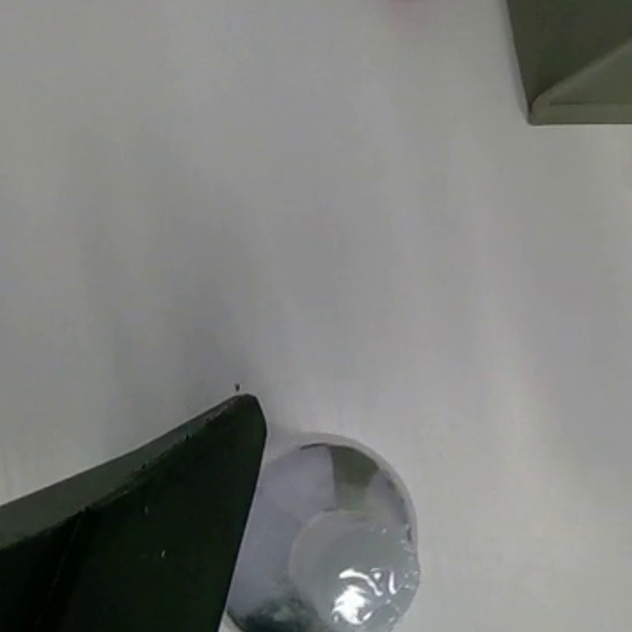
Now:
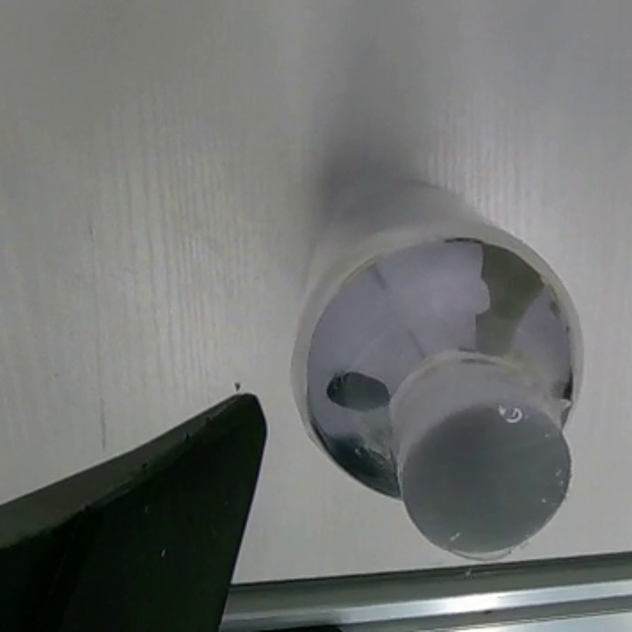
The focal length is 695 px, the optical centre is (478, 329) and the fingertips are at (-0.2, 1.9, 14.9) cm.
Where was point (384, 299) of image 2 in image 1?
[264, 498]
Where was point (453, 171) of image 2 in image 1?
[289, 413]
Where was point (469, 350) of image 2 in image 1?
[333, 509]
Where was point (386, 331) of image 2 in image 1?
[270, 518]
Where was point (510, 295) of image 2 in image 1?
[356, 475]
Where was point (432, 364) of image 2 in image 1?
[309, 527]
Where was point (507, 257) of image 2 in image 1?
[348, 453]
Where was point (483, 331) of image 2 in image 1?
[341, 496]
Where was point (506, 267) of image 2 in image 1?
[349, 461]
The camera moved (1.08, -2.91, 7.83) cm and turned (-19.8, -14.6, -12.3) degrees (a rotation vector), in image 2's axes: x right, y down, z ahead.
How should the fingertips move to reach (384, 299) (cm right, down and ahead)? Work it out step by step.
Match in image 1: (264, 498)
Lens distortion: small
Corrected for the turn = (264, 498) rotated by (19.8, 14.6, 12.3) degrees = (446, 225)
Shift in y = 225 - 299 = -74 px
Pixels from centre = 225 - 329 = -104 px
Depth = (focal length * move down - pixels from centre * move ahead) / shift = (695 * (-2.91) - (-104) * 7.83) / (-74) = (-2022.45 - (-814.32)) / (-74) = -1208.13 / (-74) = 16.3 cm
Right of the camera = (x - centre x) * depth / focal length = (384 - 478) * 16.3 / 695 = -2.2 cm
Down from the camera = (y - centre y) * depth / focal length = (299 - 329) * 16.3 / 695 = -0.7 cm
Offset = (right, down, depth) - fingertips = (-2.2, -0.7, 16.3) - (-0.2, 1.9, 14.9) = (-2.0, -2.6, 1.4) cm
Between the fingers? no
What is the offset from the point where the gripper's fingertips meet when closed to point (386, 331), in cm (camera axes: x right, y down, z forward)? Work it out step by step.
Match in image 1: (270, 518)
Lens distortion: small
Corrected for the turn = (270, 518) rotated by (19.8, 14.6, 12.3) degrees = (448, 244)
Shift in y = 244 - 331 = -87 px
Pixels from centre = 244 - 329 = -85 px
Depth = (focal length * move down - pixels from centre * move ahead) / shift = (695 * (-2.91) - (-85) * 7.83) / (-87) = (-2022.45 - (-665.55)) / (-87) = -1356.9 / (-87) = 15.6 cm
Right of the camera = (x - centre x) * depth / focal length = (386 - 478) * 15.6 / 695 = -2.1 cm
Down from the camera = (y - centre y) * depth / focal length = (331 - 329) * 15.6 / 695 = 0.0 cm
Offset = (right, down, depth) - fingertips = (-2.1, 0.0, 15.6) - (-0.2, 1.9, 14.9) = (-1.9, -1.9, 0.7) cm
Between the fingers? no
